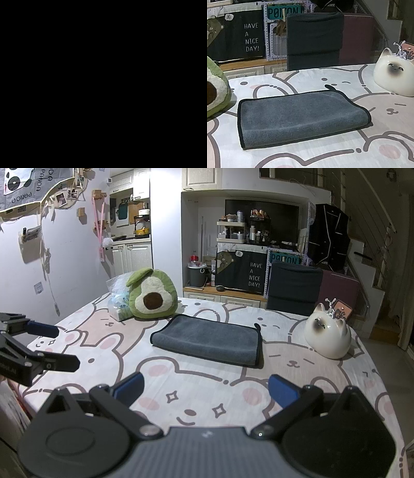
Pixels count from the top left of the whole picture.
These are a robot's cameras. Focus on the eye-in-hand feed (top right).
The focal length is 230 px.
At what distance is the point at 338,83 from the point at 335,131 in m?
0.258

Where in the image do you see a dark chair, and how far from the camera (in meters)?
[314,41], 1.440 meters

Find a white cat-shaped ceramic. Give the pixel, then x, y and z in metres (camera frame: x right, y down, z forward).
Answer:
(400,77), at (0.271, -0.024, 0.656)

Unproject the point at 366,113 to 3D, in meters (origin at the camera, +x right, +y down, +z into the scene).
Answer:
(0.132, 0.068, 0.520)

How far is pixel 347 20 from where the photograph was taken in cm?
208.1

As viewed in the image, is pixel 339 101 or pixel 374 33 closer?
pixel 339 101

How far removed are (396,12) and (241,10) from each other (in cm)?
173.4

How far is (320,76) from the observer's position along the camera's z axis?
2.559 feet

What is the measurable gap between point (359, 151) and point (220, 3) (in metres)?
2.037

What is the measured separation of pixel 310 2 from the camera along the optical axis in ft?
6.970

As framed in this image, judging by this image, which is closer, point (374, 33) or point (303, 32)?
point (303, 32)

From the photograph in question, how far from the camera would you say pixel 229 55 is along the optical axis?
221.8cm

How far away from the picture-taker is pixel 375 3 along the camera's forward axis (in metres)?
2.345

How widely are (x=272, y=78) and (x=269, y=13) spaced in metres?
1.536

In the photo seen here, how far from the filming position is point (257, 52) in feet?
7.544

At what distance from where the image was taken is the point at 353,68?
0.857 meters

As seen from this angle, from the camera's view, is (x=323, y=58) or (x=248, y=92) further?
(x=323, y=58)

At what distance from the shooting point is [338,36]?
1.495 meters

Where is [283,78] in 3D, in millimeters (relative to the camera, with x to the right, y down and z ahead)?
(-89, -19, 751)
